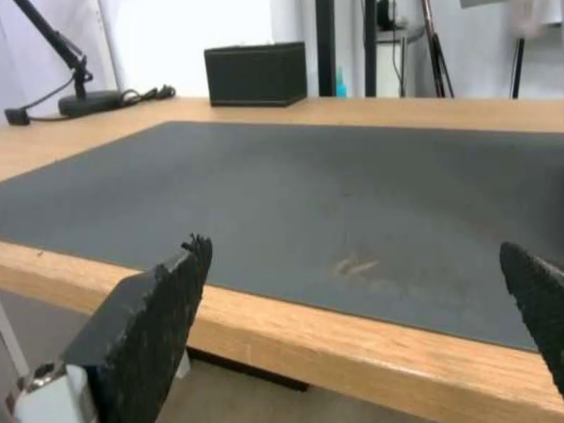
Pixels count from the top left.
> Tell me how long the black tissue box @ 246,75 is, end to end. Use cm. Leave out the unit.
22.4
